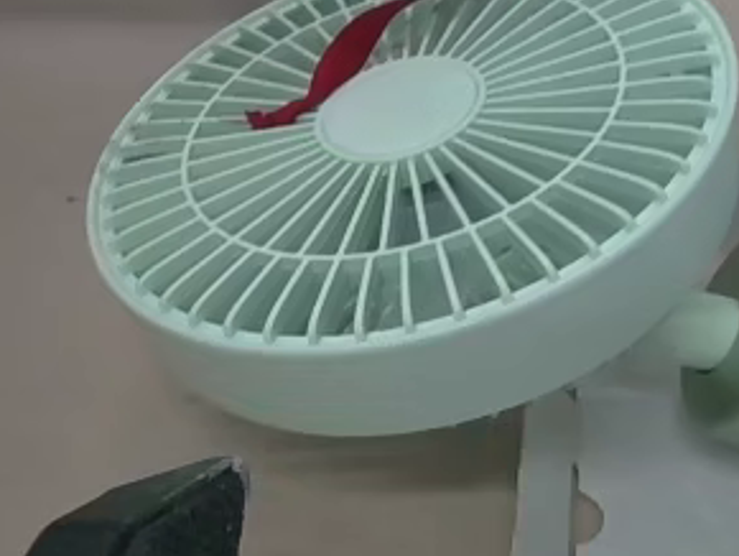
Q: Compute the depth of the point at (714,503) in camera coordinates. Measure in millimeters. A rough figure will do. Digits only.
A: 239
Q: Compute the depth of the point at (54,54) in camera coordinates. Measure in millimeters. A rough figure will do. Digits only.
A: 358
Q: Compute the depth of the point at (8,381) in camera coordinates. Measure in millimeters. A rough figure will do. Digits only.
A: 263
